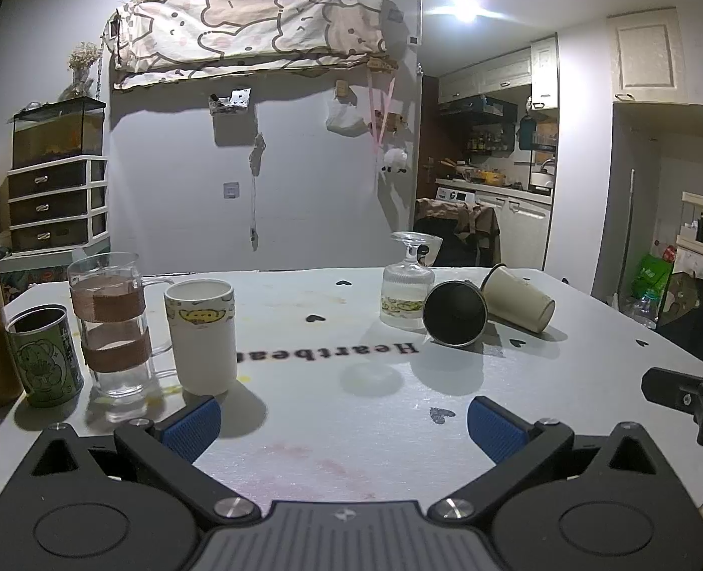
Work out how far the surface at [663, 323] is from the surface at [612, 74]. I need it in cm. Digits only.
123.0
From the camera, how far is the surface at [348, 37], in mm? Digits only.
1098
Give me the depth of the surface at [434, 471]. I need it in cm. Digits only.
25.1
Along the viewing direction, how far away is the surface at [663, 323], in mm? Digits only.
1298
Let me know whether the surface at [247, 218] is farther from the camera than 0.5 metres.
Yes.
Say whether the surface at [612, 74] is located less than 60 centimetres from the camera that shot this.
No.
